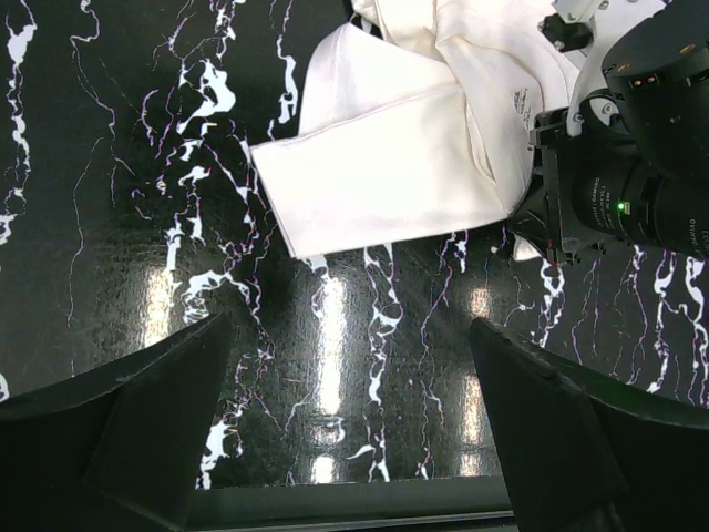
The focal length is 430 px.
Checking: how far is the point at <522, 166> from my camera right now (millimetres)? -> About 329 mm.
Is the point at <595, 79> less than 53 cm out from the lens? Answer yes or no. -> Yes.
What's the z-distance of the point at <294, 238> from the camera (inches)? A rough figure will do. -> About 13 in.
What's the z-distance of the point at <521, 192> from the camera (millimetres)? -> About 336 mm.
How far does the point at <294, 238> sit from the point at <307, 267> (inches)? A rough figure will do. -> About 1 in.
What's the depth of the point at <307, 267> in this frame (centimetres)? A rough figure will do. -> About 33 cm.
